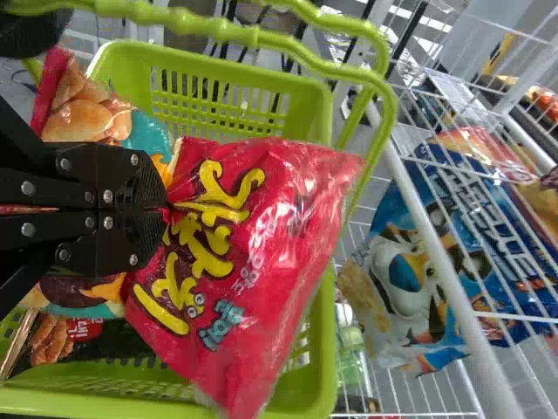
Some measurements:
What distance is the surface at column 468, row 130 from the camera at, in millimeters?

477

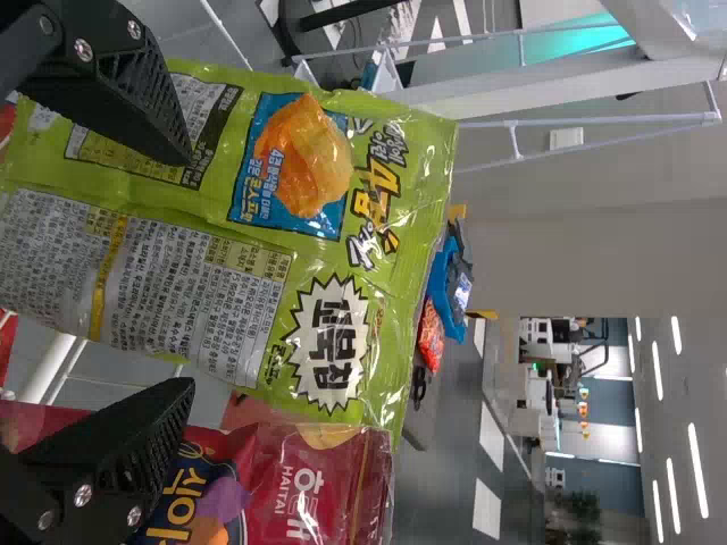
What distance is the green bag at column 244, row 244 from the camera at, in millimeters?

186

